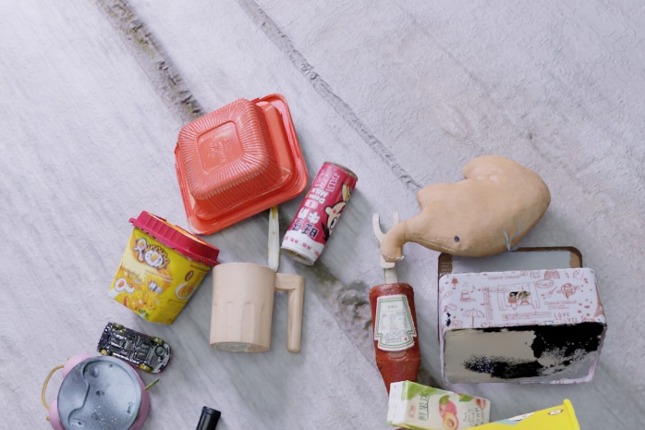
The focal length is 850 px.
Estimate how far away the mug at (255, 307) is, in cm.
111.0
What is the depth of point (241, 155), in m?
1.118
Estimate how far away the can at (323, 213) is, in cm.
113.1
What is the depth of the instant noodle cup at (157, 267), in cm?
113.6
